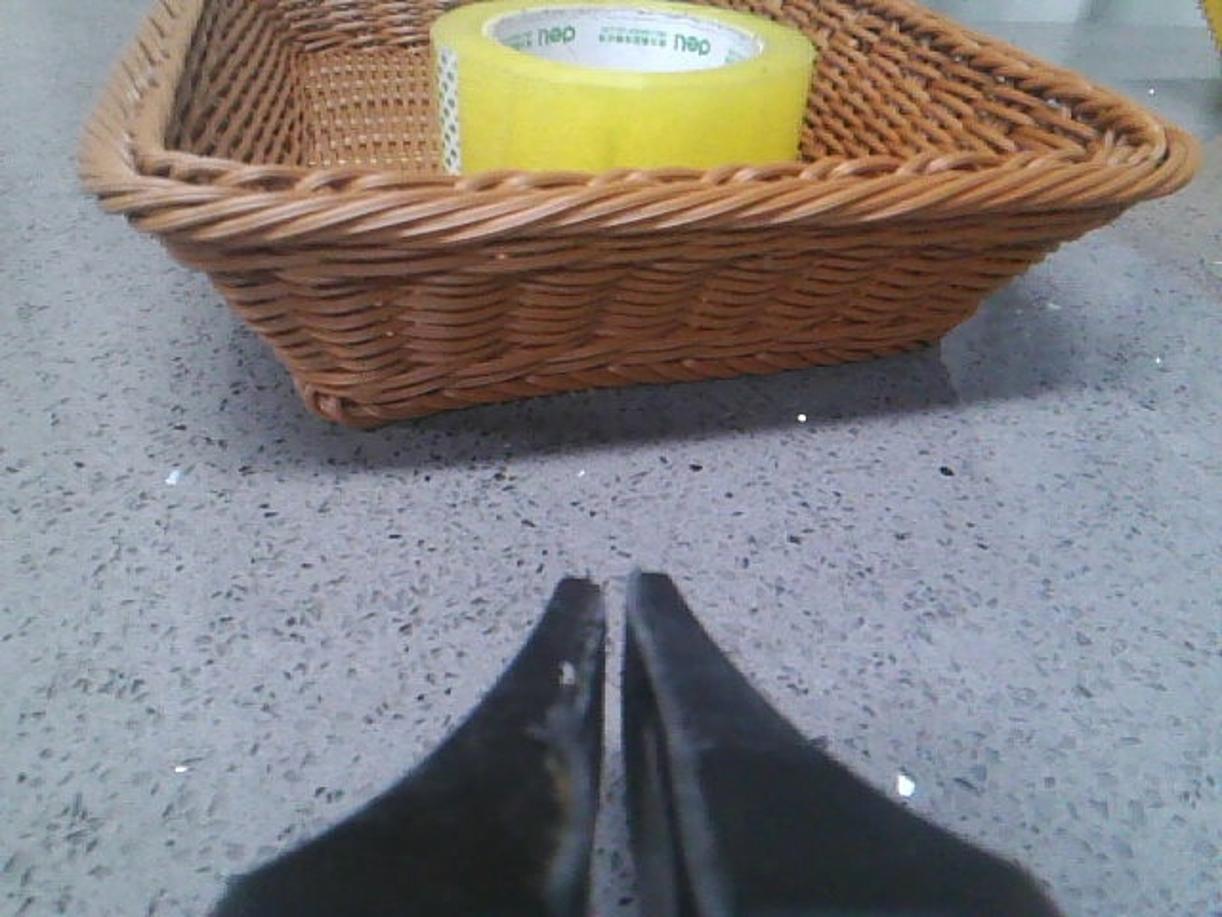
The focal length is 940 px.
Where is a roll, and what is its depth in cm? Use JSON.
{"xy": [592, 85], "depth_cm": 23.2}
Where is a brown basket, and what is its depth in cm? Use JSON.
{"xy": [260, 134], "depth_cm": 26.9}
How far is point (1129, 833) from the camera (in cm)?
14.7
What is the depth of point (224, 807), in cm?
14.1
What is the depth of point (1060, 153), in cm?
24.2
